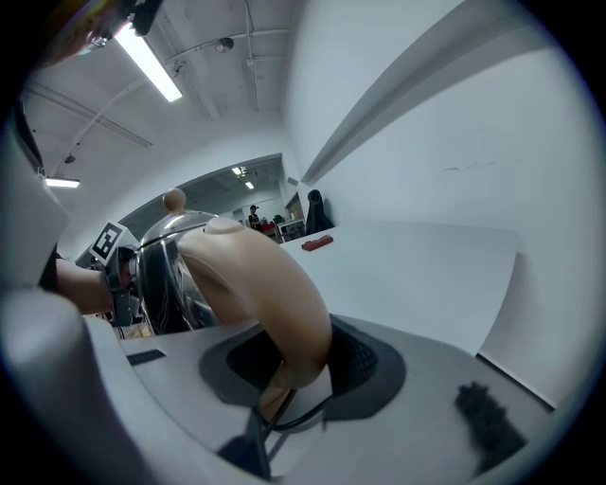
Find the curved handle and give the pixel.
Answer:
[256, 275]

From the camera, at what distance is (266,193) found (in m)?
4.478

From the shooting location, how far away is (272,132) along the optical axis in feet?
7.712

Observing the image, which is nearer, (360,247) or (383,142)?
(360,247)

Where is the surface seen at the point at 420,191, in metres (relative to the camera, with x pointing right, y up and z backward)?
(0.624, 0.265, -0.620)

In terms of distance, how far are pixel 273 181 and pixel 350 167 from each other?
3826mm

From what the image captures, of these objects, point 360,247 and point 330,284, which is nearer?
point 330,284

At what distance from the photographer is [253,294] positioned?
0.073m

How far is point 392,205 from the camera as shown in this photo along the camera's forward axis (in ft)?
2.848

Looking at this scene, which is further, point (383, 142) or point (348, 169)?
point (348, 169)

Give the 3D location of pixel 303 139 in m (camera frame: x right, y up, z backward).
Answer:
(-0.014, 1.334, -1.649)

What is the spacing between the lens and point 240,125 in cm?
221.0

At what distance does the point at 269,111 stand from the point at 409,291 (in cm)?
354.8

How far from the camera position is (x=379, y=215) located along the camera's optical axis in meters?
1.042

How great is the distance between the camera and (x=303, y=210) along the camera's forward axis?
9.630 feet

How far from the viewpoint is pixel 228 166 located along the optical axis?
2.288 m

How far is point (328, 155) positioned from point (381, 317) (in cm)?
171.4

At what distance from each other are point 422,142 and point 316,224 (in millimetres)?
1455
